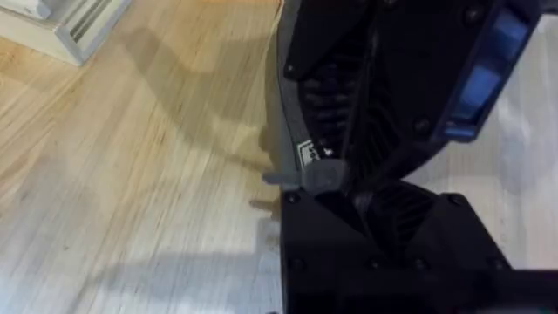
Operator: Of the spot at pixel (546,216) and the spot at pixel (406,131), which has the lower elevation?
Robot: the spot at pixel (546,216)
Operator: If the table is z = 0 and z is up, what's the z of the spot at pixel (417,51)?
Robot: 161 mm
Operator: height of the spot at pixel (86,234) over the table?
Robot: 0 mm
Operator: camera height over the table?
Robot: 243 mm
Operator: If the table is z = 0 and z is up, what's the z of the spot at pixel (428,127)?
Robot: 151 mm
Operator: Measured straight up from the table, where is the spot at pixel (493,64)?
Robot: 165 mm
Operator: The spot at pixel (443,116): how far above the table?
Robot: 156 mm
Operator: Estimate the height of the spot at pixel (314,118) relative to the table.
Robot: 101 mm
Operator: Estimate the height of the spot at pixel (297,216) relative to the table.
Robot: 129 mm
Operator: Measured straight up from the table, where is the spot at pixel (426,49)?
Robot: 163 mm
